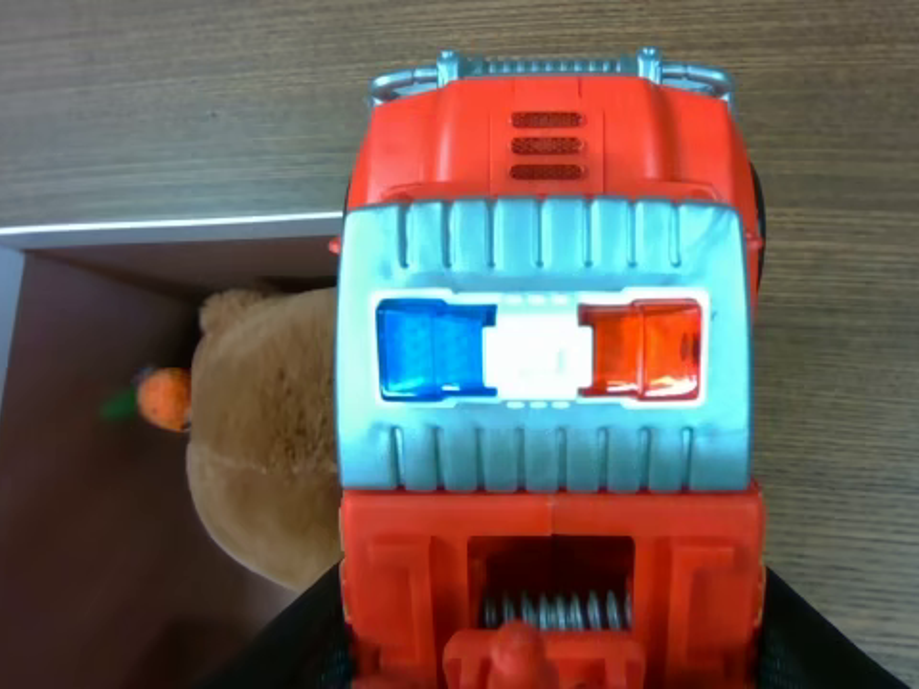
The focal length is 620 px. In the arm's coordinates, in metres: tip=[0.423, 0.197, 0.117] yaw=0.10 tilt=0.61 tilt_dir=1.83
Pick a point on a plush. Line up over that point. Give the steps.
Plush: at (261, 450)
Spot straight below the gripper: (552, 570)
Gap right in the image ≈ -0.085 m
Gap up in the image ≈ 0.018 m
Image right, in the arm's axes = (cos(yaw), sin(yaw)) = (cos(0.10), sin(0.10)) = (0.995, 0.100)
Image up, in the arm's axes = (-sin(yaw), cos(yaw)) = (-0.100, 0.995)
Move = gap right × image right + gap up × image up = -0.085 × (0.995, 0.100) + 0.018 × (-0.100, 0.995) = (-0.086, 0.009) m
Target = tip + move = (0.423, 0.197) + (-0.086, 0.009) = (0.337, 0.206) m
Distance to move = √((-0.086)² + 0.009²) = 0.086 m
Lined up before moving (within 0.02 m)? 0.086 ≥ 0.02, so no
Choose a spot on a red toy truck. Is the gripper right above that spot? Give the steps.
Red toy truck: at (550, 345)
Spot straight below the gripper: (552, 570)
Gap right in the image ≈ 0.004 m
Gap up in the image ≈ 0.029 m
Image right, in the arm's axes = (cos(yaw), sin(yaw)) = (cos(0.10), sin(0.10)) = (0.995, 0.100)
Image up, in the arm's axes = (-sin(yaw), cos(yaw)) = (-0.100, 0.995)
Move = gap right × image right + gap up × image up = 0.004 × (0.995, 0.100) + 0.029 × (-0.100, 0.995) = (0.001, 0.029) m
Target = tip + move = (0.423, 0.197) + (0.001, 0.029) = (0.424, 0.226) m
Distance to move = √(0.001² + 0.029²) = 0.029 m
Lined up (within 0.02 m)? 0.029 ≥ 0.02, so no
